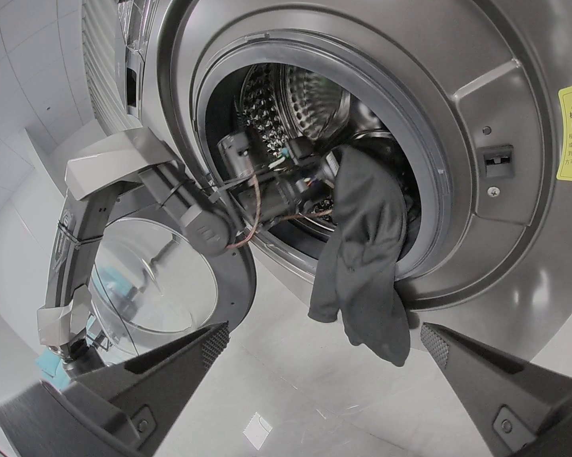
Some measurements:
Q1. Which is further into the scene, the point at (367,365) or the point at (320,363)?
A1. The point at (320,363), by depth.

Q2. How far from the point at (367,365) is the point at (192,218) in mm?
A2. That's roughly 516 millimeters.

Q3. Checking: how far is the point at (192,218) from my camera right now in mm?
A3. 220 millimeters.

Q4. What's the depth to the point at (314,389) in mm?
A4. Looks like 473 millimeters.

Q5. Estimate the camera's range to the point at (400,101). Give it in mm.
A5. It's 94 millimeters away.

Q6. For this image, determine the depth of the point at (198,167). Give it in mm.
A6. Looks like 355 millimeters.

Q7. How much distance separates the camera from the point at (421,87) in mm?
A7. Somewhere near 83 millimeters.

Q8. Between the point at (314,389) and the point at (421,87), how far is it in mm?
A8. Around 647 millimeters.

